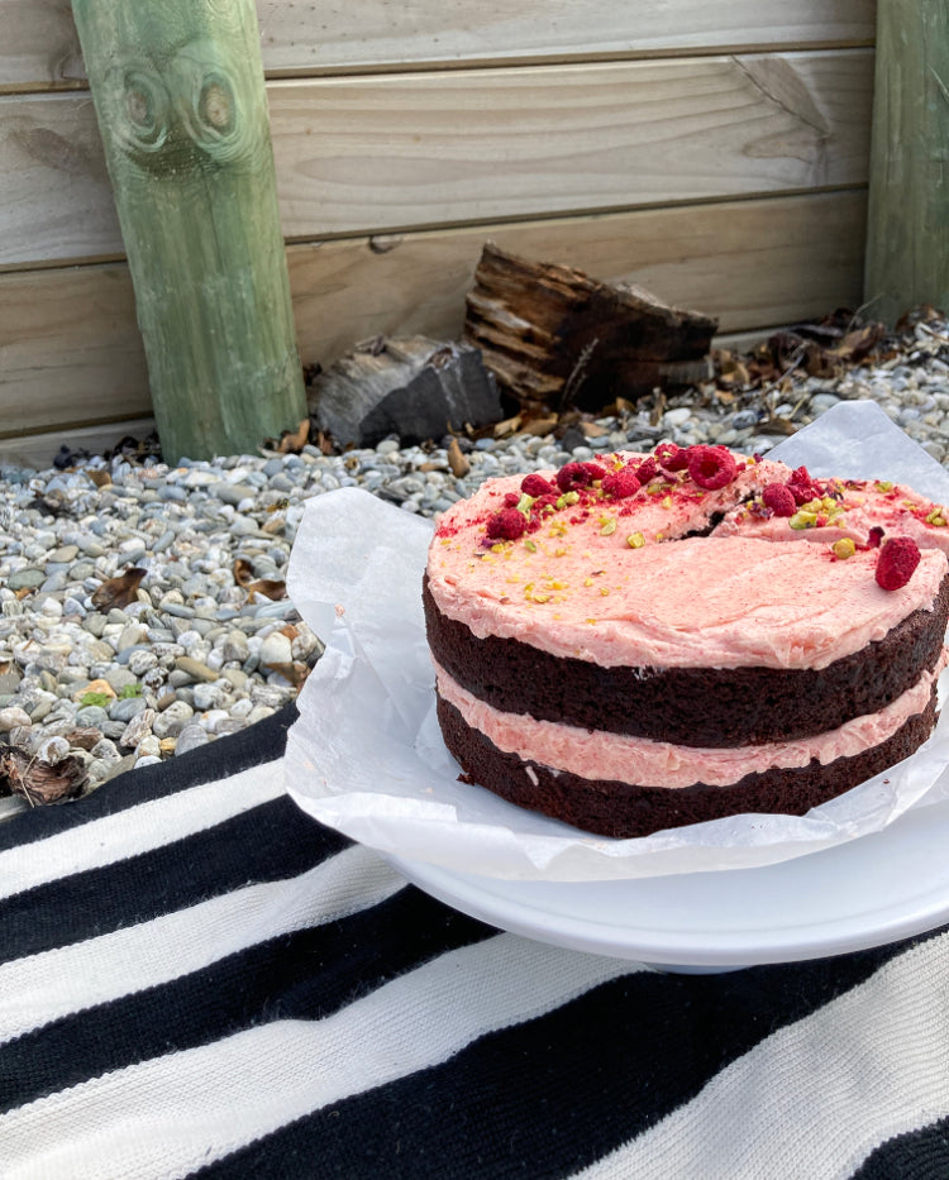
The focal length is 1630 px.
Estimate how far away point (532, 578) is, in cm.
96.5
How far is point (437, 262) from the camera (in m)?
1.659
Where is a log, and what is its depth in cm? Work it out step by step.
Position in the image: (580, 334)
Edges: (466, 309), (709, 364)
Size in pixels = √((709 - 466)² + (364 - 309)²) = 249 px
Physical size ≈ 25.0 cm
Distance = focal length · physical size / size in pixels = 1630 · 25.0 / 249 = 163.7 cm
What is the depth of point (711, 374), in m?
1.694
